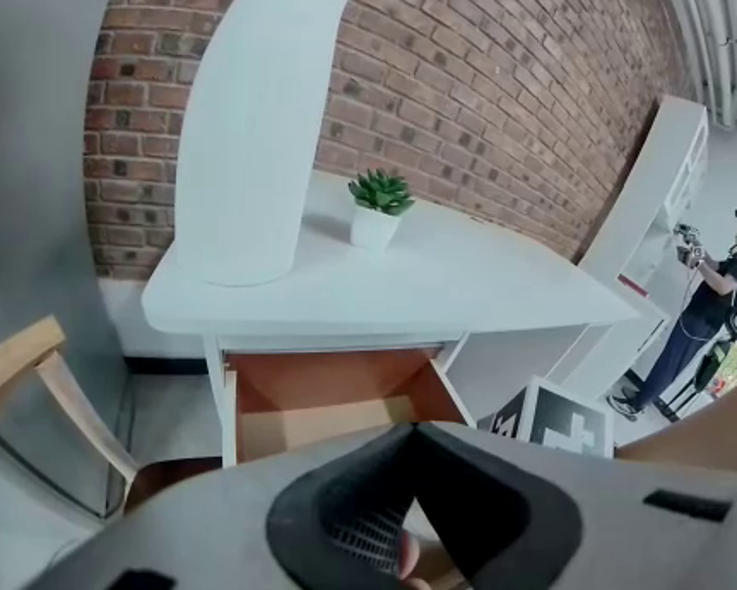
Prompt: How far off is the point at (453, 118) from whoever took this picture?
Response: 66.8cm

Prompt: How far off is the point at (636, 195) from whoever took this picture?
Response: 92.5cm

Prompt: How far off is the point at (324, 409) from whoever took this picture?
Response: 38.3cm

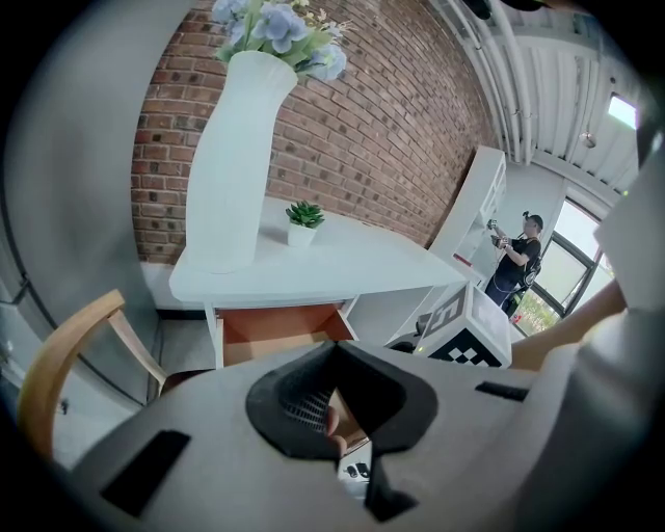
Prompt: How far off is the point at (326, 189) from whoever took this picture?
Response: 74.9cm

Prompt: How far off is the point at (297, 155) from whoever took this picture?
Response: 59.5cm

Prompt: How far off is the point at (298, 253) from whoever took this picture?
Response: 28.4cm

